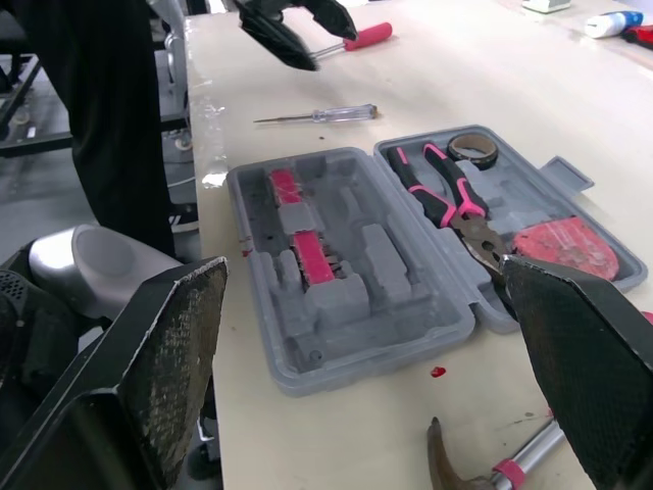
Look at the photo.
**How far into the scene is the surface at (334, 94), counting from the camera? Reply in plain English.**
From the viewpoint of this photo, the surface at (334, 94) is 467 millimetres away.

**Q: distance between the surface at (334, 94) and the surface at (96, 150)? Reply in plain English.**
In the real scene, the surface at (334, 94) and the surface at (96, 150) are separated by 576 millimetres, point to point.

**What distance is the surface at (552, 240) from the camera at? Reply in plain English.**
Seen from the camera, the surface at (552, 240) lies at a depth of 266 millimetres.

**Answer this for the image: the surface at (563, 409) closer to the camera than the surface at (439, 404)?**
Yes

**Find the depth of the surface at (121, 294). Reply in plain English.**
The depth of the surface at (121, 294) is 373 millimetres.

